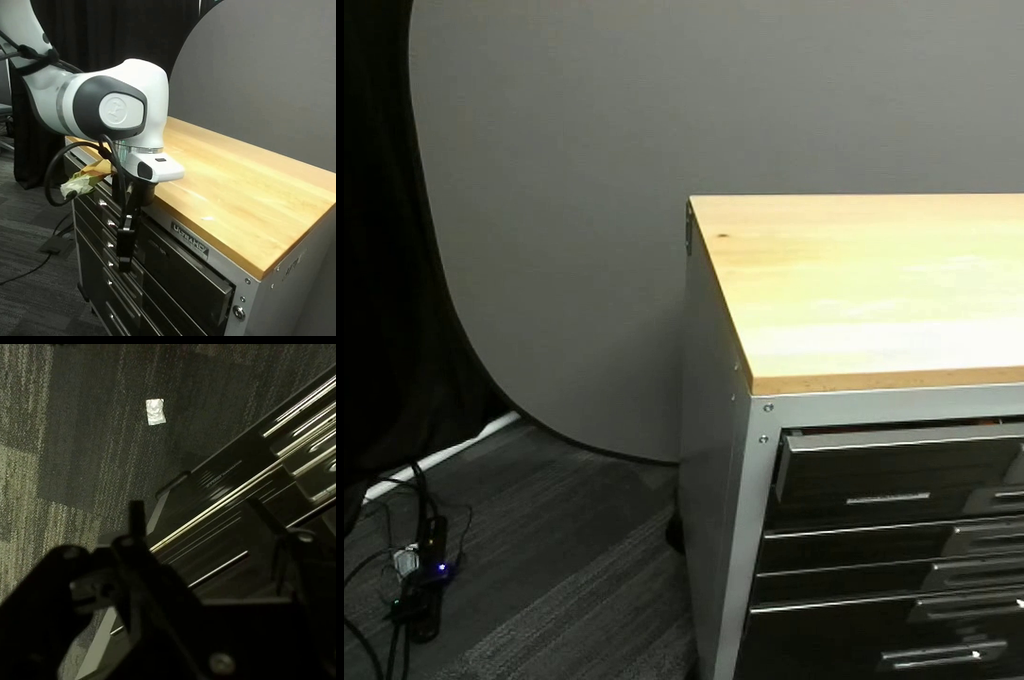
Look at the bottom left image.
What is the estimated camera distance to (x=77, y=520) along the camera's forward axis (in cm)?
103.7

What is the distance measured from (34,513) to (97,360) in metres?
0.497

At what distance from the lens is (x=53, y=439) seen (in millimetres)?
967

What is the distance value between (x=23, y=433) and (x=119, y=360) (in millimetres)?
351

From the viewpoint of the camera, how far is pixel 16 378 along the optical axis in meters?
0.928

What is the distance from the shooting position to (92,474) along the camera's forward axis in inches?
38.64

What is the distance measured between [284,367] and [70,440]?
1.909 ft

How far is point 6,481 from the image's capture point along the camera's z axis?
1.038 m

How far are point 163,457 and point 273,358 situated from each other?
1.165 ft

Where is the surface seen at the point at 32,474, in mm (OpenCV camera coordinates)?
(-409, -115, 1014)

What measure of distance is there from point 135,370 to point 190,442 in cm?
23.2

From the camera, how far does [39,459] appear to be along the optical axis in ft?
3.263

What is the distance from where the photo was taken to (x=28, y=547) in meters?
1.100

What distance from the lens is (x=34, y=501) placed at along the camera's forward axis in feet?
3.417

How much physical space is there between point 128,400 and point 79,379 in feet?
0.464

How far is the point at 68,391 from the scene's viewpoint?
91.7cm

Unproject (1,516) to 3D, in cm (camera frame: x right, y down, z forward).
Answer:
(-54.1, 1.4, 108.0)

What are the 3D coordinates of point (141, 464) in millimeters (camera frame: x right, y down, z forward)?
(-74, -133, 949)
